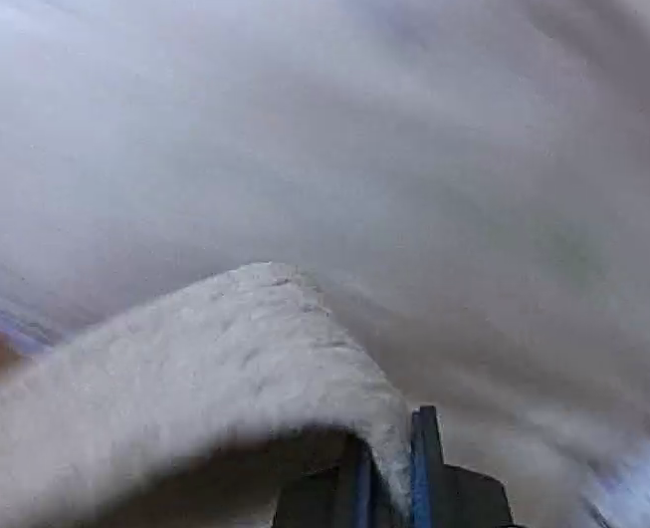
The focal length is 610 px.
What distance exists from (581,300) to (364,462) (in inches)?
7.63

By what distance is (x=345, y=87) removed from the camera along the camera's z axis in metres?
0.20

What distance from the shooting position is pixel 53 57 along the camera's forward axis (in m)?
0.20

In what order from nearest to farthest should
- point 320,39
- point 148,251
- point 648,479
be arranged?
point 320,39 < point 148,251 < point 648,479

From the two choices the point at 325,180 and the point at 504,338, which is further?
the point at 504,338

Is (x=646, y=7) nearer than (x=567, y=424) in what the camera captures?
Yes

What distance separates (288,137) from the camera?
206 millimetres

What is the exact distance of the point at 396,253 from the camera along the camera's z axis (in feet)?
0.75

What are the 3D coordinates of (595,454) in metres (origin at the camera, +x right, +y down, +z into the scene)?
(0.168, 0.120, 0.345)

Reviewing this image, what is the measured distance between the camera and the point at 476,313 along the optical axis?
0.816ft

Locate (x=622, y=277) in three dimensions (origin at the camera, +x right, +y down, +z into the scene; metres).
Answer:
(0.138, 0.006, 0.262)

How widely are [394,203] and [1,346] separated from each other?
19.4cm

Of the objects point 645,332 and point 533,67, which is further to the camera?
point 645,332

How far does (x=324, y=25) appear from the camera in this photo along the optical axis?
0.641 feet

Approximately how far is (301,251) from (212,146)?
1.95 inches

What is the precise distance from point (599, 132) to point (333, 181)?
111mm

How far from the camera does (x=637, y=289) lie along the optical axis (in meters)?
0.27

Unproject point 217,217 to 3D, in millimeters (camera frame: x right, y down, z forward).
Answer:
(-38, -16, 215)

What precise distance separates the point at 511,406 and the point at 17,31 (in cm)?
28.0

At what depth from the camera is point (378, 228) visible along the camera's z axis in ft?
0.73

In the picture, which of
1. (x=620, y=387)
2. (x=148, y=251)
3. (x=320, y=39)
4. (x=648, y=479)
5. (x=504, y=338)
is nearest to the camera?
(x=320, y=39)

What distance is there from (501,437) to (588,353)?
0.07 m

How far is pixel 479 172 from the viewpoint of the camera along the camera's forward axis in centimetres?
21.9
